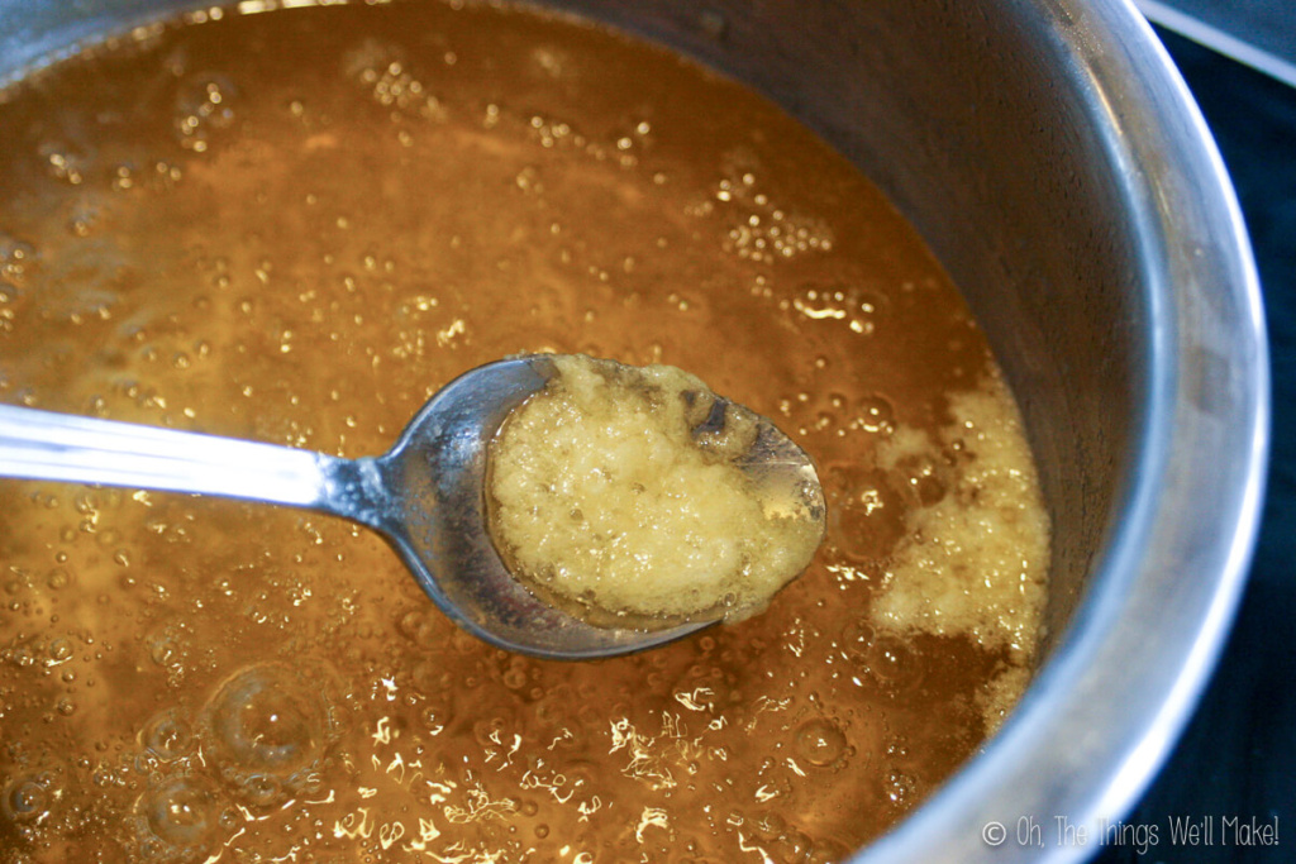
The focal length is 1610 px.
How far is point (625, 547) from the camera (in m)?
0.24
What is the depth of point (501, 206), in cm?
29.0
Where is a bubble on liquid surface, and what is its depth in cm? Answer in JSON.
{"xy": [266, 722], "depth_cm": 24.3}
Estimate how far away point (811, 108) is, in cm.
30.5
